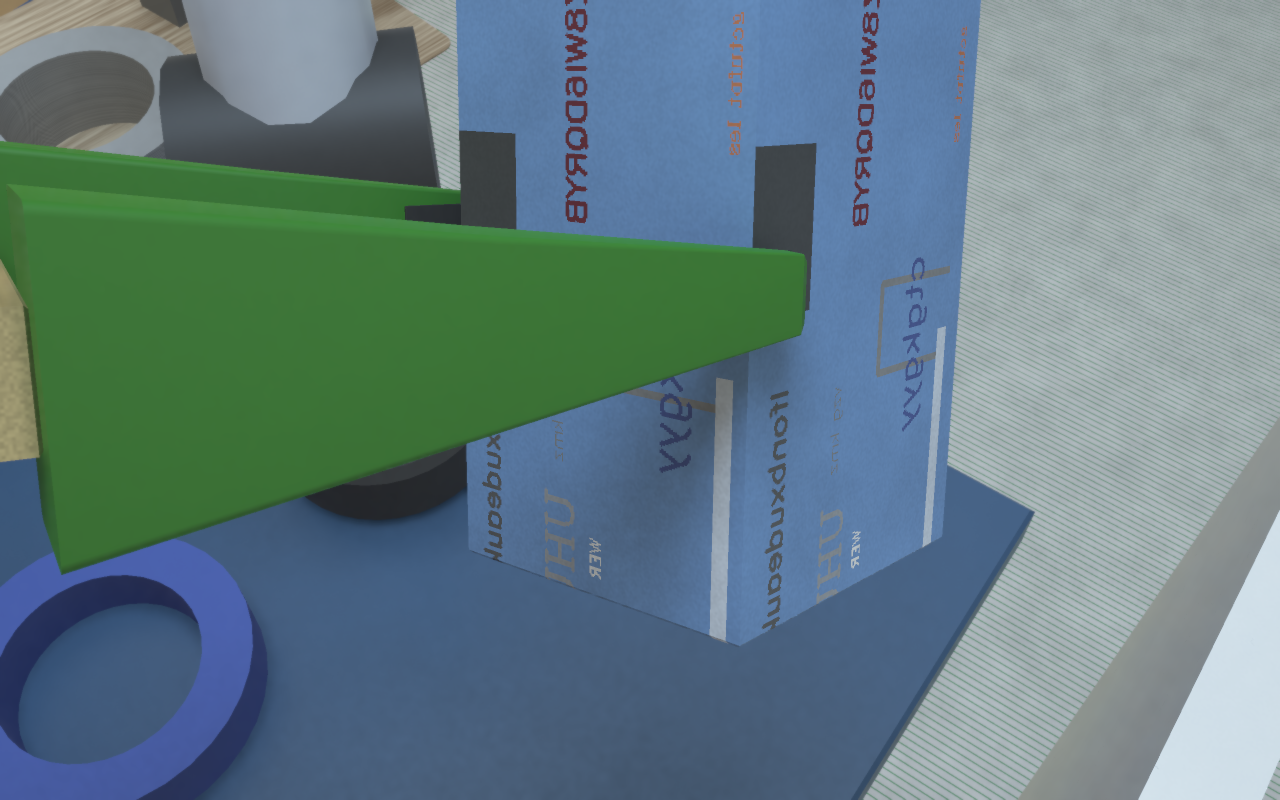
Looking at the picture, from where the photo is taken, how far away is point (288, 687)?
50.3cm

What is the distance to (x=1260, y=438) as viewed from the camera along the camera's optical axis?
1691 mm

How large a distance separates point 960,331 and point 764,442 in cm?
164.8

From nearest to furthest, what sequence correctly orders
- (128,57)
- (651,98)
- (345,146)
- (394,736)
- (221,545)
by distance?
(651,98)
(345,146)
(394,736)
(221,545)
(128,57)

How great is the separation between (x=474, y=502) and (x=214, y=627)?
28.0 cm

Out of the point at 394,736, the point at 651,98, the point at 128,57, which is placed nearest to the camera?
the point at 651,98

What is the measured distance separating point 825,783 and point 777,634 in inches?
2.44

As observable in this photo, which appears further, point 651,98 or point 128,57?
point 128,57

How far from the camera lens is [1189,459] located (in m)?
1.67

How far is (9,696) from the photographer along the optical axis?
1.612 ft

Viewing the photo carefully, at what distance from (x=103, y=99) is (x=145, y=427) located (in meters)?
0.61

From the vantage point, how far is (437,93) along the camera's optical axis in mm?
2095

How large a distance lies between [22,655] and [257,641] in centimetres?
9.2

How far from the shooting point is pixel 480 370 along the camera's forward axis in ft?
0.54

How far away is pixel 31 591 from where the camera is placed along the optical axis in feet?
1.64

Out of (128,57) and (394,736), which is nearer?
(394,736)

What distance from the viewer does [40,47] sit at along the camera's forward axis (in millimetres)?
655

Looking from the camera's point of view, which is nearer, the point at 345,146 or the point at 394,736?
the point at 345,146

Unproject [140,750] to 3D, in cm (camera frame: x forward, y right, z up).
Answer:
(46.3, -17.9, -12.6)

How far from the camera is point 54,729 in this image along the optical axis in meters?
0.49

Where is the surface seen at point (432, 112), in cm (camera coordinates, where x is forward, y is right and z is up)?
(206.9, -33.2, 46.0)

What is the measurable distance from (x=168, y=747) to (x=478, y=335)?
362 mm

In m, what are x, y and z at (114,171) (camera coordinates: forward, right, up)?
(0.232, -0.094, 0.041)
